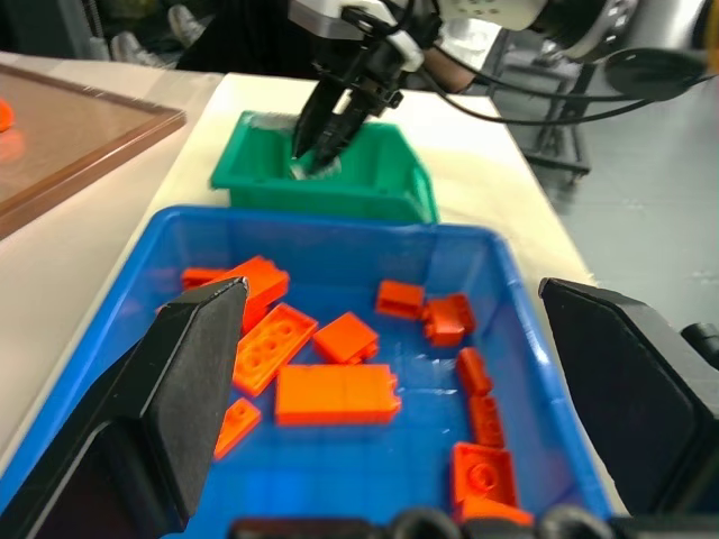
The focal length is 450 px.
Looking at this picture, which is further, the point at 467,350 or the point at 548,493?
the point at 467,350

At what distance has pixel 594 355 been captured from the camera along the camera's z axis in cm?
8.0

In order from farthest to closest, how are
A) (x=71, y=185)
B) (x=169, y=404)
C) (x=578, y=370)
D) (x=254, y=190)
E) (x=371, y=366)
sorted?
(x=71, y=185) > (x=254, y=190) > (x=371, y=366) > (x=578, y=370) > (x=169, y=404)

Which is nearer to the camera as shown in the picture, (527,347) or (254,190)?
(527,347)

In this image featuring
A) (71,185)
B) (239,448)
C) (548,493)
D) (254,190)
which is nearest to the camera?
(548,493)

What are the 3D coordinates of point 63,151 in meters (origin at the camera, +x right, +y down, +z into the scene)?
(-0.283, -0.117, 0.419)

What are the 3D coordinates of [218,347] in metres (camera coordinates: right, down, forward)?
(-0.026, 0.014, 0.082)

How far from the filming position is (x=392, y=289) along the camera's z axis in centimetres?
31.1

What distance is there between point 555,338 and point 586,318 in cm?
1.3

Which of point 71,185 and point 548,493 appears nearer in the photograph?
point 548,493

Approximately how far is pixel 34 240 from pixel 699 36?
0.486 metres

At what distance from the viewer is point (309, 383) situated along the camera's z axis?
0.246m

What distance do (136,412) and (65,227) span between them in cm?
36.3

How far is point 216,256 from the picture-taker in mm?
306

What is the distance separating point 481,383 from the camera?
259 mm

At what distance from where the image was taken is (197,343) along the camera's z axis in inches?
2.86

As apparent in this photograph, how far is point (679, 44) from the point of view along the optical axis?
283 mm

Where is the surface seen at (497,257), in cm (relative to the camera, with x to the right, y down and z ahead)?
(8.9, -1.0, 28.9)

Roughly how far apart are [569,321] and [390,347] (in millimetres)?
205

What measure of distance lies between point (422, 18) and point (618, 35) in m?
0.136

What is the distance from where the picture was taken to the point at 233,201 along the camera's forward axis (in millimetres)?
305

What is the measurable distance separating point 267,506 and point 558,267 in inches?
11.74

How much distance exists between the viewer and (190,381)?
0.228ft
